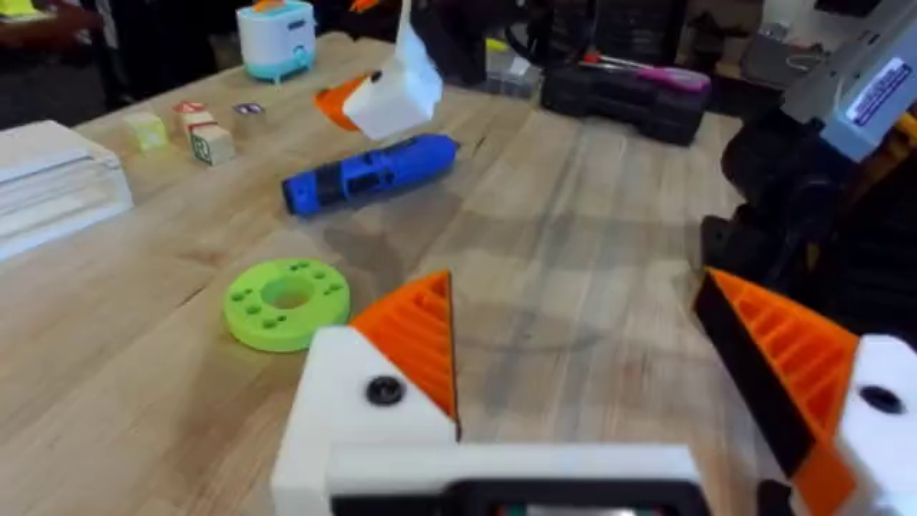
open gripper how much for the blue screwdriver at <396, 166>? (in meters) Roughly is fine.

Looks like 0.04 meters.

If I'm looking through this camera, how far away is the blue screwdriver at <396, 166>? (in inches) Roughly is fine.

Somewhere near 21 inches.

